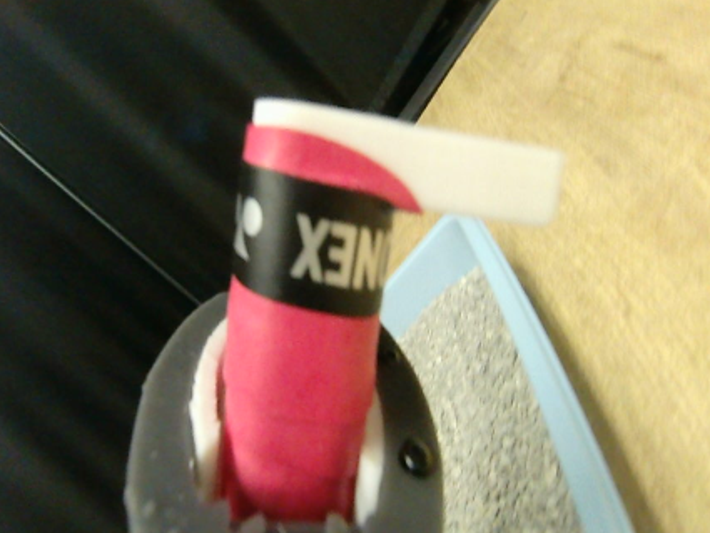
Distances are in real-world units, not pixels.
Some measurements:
How far do you reckon the spot at pixel (271, 64) is from the spot at pixel (186, 74)?

11.4 cm

Range to the spot at pixel (271, 64)?

62.1 cm

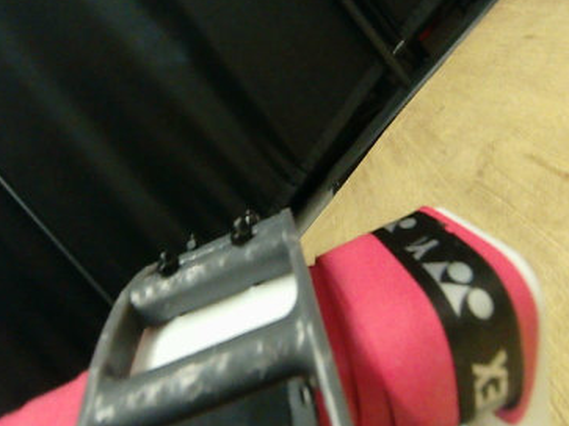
How far do you reckon the spot at pixel (347, 66) is from the spot at pixel (270, 38)?

11.6 cm

Range to the spot at pixel (270, 38)?

62.8 cm

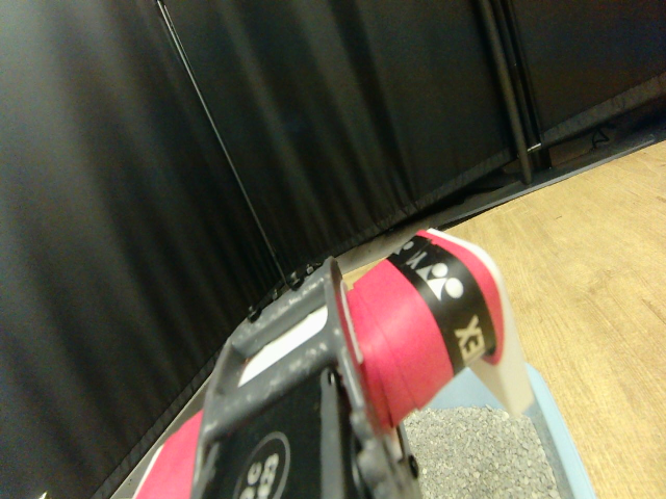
How far do you reckon the spot at pixel (548, 157) is from the spot at pixel (237, 87)?

61.8 cm

Range to the spot at pixel (379, 224)?

65.7 cm

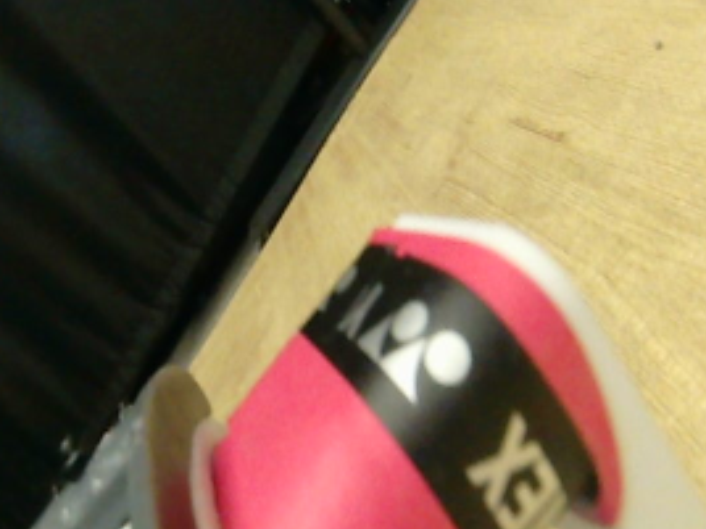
How far do you reckon the spot at pixel (133, 32) is from the spot at pixel (27, 40)?

8.9 cm

Range to the spot at pixel (159, 293)?

69.2 cm

